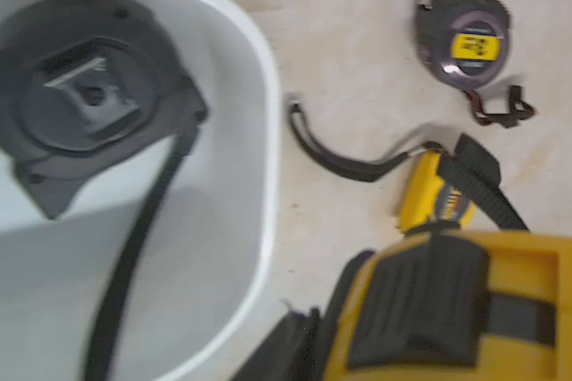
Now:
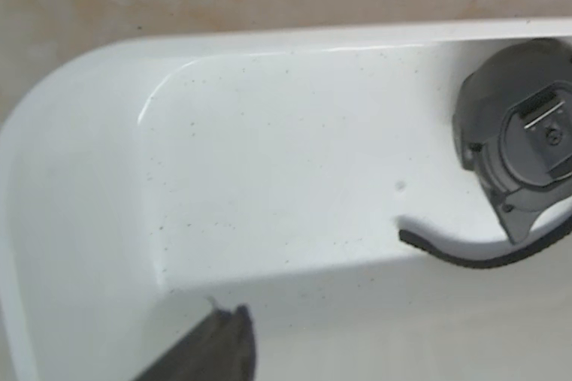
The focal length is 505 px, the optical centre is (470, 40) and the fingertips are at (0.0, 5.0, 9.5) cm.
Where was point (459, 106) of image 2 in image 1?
out of view
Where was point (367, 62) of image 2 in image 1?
out of view
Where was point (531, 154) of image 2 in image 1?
[64, 116]
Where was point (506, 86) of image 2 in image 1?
[26, 40]
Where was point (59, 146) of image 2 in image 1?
out of view
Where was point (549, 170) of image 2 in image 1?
[92, 134]
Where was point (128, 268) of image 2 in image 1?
out of view
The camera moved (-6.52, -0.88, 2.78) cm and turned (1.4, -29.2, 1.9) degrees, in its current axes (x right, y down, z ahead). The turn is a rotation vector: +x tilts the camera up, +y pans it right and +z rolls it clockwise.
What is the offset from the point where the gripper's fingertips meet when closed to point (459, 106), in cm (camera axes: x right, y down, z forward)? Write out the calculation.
Same point in image 1: out of view, so can't triangulate
Depth by eye ~ 21.6 cm
Right of the camera ~ -0.5 cm
Down from the camera ~ 2.6 cm
Offset = (right, down, depth) - fingertips = (-0.5, 2.6, 21.6) - (0.0, 5.0, 9.5) = (-0.5, -2.4, 12.1) cm
Would closing now pinch that exact spot? no
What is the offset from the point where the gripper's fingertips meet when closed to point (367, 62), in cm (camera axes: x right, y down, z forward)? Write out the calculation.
Same point in image 1: out of view, so can't triangulate
Depth by eye ~ 22.2 cm
Right of the camera = (x - centre x) * depth / focal length = (367 - 470) * 22.2 / 505 = -4.5 cm
Down from the camera = (y - centre y) * depth / focal length = (62 - 40) * 22.2 / 505 = 1.0 cm
Offset = (right, down, depth) - fingertips = (-4.5, 1.0, 22.2) - (0.0, 5.0, 9.5) = (-4.5, -4.0, 12.7) cm
Would closing now pinch that exact spot? no
